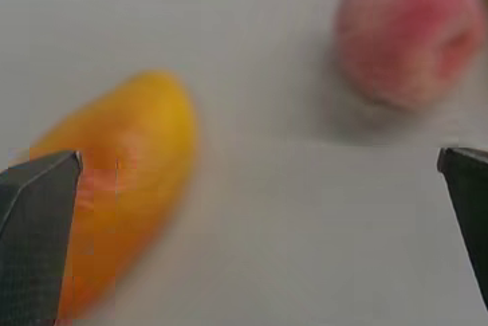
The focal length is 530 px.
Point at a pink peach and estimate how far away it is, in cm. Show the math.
Pixel: (410, 19)
Opposite edges: (339, 6), (477, 50)
Size in pixels = sqrt((477 - 339)^2 + (50 - 6)^2) = 145 px
True size ≈ 5.6 cm
Distance = focal length * true size / size in pixels = 530 * 5.6 / 145 = 20.5 cm
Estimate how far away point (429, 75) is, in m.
0.201
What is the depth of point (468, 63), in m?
0.209
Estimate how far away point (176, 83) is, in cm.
22.9
